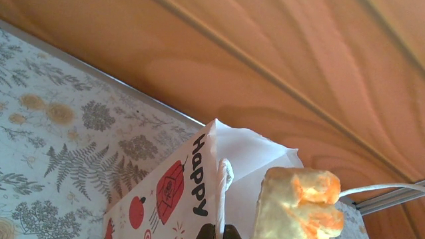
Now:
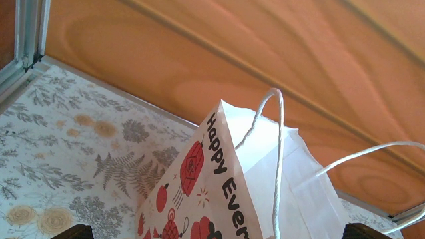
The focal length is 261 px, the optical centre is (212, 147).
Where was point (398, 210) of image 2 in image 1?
[362, 198]
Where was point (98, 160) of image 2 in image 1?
[51, 153]
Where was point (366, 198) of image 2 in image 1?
hidden
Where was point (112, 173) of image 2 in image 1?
[69, 170]
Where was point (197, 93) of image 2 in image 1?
[173, 73]
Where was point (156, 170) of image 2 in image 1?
[122, 164]
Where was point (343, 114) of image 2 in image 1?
[327, 108]
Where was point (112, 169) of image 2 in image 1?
[68, 165]
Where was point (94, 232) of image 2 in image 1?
out of view
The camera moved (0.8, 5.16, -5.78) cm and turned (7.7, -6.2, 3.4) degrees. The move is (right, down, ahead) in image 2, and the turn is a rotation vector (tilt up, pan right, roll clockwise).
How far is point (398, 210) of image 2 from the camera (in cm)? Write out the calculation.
In image 1: (362, 198)
Lens distortion: small
Corrected for the turn = (362, 198) rotated by (-7.7, 6.2, -3.4) degrees = (413, 230)
Parallax in y = 230 - 210 = 20 px
Pixels from centre = 230 - 147 = 83 px
Depth = (focal length * move down - pixels from centre * move ahead) / parallax = (261 * 5.16 - 83 * (-5.78)) / 20 = (1346.76 - (-479.74)) / 20 = 1826.5 / 20 = 91.3 cm
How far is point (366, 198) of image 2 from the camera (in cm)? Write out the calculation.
In image 1: hidden, so can't triangulate
Depth: about 87.9 cm
